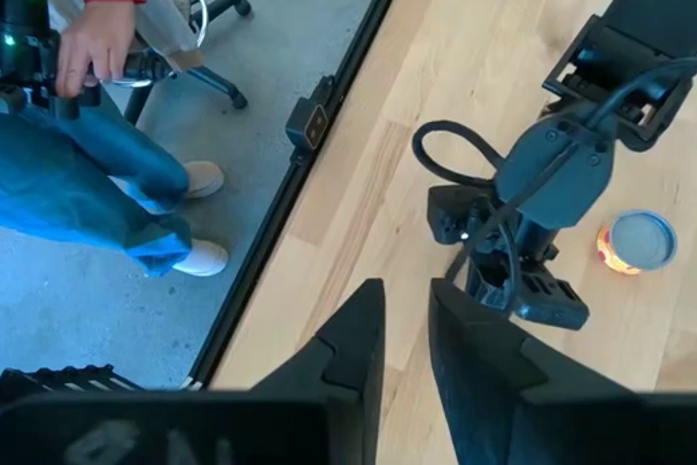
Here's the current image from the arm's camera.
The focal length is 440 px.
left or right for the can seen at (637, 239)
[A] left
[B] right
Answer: [B] right
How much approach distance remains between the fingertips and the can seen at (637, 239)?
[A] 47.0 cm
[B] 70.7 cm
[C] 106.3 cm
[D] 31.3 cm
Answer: [D] 31.3 cm
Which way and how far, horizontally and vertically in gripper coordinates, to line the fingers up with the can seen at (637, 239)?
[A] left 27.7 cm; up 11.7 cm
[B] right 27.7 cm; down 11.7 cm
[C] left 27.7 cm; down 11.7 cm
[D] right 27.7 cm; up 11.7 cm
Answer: [B] right 27.7 cm; down 11.7 cm
